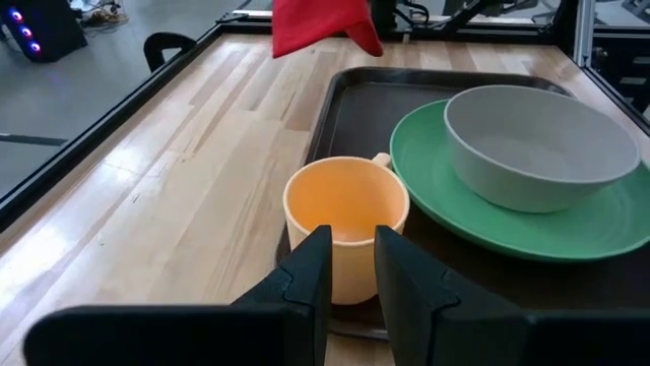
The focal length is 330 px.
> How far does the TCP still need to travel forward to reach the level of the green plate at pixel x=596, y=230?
Still 0.171m.
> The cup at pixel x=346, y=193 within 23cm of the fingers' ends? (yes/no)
Yes.
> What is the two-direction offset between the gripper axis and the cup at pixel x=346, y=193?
Go 0.005m right and 0.043m down.
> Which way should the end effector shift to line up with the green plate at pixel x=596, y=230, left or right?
Confirmed: right.
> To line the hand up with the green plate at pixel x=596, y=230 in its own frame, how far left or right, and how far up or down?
It's 0.236m right and 0.085m down.
